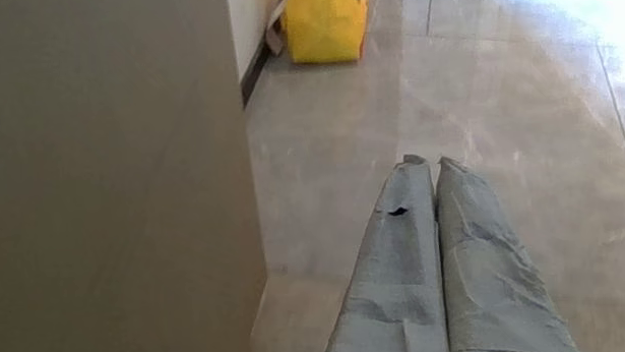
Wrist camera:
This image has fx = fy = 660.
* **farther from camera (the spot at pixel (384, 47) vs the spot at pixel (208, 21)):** the spot at pixel (384, 47)
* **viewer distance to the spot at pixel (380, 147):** 126 centimeters
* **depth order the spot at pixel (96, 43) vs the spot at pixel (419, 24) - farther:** the spot at pixel (419, 24)
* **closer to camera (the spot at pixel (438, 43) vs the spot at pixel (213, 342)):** the spot at pixel (213, 342)
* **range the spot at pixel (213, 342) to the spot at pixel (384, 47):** 111 centimeters
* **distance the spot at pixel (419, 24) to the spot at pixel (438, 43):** 11 centimeters
